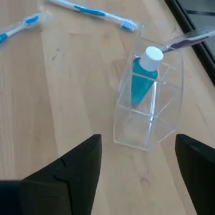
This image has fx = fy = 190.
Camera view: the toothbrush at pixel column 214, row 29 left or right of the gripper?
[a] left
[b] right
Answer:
[b] right
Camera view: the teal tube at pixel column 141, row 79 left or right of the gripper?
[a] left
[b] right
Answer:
[b] right
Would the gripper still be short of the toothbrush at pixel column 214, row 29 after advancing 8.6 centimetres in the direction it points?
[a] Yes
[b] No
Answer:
[a] Yes
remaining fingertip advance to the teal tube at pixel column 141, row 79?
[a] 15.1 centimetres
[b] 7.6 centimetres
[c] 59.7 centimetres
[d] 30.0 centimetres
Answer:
[a] 15.1 centimetres
